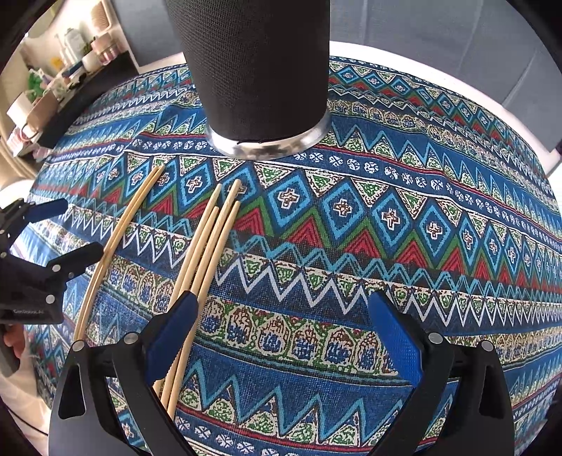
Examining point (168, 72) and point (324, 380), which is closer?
point (324, 380)

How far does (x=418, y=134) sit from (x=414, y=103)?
0.074m

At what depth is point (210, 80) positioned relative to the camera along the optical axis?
0.362 ft

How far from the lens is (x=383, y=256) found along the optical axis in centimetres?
12.5

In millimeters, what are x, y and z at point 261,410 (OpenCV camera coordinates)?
(-11, 102, 93)

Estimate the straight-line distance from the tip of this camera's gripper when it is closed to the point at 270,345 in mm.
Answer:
33

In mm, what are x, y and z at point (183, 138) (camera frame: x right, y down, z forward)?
(-97, -95, 184)

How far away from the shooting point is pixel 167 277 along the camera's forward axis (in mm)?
128

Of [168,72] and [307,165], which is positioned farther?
[168,72]

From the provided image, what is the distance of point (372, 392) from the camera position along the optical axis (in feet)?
0.302

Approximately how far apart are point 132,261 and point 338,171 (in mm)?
171

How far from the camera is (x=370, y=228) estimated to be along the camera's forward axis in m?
0.133

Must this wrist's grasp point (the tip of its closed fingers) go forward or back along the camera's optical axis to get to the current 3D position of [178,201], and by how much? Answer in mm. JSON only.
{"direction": "forward", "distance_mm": 23}

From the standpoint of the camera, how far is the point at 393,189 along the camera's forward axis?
14.4 centimetres

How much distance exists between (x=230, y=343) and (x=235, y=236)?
6.8 cm

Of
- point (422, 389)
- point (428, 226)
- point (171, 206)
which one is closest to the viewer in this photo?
point (422, 389)

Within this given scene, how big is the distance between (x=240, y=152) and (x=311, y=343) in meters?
0.146

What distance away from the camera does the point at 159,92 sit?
0.244 metres

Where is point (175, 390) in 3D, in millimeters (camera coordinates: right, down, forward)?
(-66, 98, 96)

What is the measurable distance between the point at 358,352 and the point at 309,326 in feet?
0.110

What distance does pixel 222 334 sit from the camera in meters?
0.113

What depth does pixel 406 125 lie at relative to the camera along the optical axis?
17.3 cm

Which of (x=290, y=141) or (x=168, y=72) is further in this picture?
(x=168, y=72)

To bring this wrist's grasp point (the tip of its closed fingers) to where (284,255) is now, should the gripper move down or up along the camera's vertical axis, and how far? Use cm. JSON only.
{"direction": "up", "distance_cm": 2.4}

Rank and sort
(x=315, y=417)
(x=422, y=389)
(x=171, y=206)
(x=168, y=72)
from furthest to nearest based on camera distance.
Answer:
(x=168, y=72), (x=171, y=206), (x=315, y=417), (x=422, y=389)

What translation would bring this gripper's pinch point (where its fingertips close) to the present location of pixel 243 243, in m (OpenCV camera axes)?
(-0.025, -0.030, 0.006)
